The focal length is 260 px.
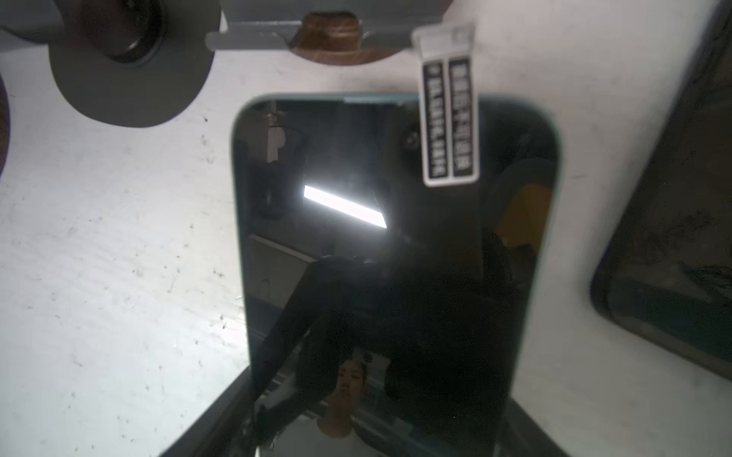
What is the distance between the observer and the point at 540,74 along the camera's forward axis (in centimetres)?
9.5

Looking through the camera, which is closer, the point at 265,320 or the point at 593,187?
the point at 265,320

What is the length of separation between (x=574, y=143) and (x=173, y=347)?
0.178 metres

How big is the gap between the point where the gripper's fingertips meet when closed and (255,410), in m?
0.037

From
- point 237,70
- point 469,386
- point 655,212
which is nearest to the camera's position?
point 469,386

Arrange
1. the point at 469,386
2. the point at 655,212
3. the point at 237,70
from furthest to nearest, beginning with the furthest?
1. the point at 237,70
2. the point at 655,212
3. the point at 469,386

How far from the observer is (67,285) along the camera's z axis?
0.385ft

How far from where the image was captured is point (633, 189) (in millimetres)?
91

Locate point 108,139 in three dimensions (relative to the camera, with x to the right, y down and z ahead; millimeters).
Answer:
(-115, -36, 115)

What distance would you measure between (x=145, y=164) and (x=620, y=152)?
0.189 meters

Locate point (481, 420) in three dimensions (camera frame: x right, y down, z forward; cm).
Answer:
(2.9, 4.6, 6.5)

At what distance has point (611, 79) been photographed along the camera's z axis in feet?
0.303

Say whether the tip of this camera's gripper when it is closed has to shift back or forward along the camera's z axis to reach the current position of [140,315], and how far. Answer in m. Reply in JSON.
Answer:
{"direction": "forward", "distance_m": 0.019}

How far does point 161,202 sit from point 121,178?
22 mm

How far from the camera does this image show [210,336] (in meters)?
0.109

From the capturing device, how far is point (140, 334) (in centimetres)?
11.3

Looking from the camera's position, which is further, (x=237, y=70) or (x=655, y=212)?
(x=237, y=70)

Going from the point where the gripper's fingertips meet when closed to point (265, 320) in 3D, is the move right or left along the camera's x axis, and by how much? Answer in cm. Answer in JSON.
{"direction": "left", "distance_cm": 2.7}

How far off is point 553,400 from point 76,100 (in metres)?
0.230

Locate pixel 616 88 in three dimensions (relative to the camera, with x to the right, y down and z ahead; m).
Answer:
(0.090, -0.046, 0.092)

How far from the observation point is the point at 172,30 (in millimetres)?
109

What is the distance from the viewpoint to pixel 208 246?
110 mm

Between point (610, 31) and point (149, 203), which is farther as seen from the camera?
point (149, 203)

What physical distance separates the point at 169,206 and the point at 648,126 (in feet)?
0.619

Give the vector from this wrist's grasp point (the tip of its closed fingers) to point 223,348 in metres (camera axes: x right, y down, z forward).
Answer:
(-0.058, -0.001, 0.014)

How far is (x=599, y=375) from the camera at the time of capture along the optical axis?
92 mm

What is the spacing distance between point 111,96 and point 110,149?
2.2 cm
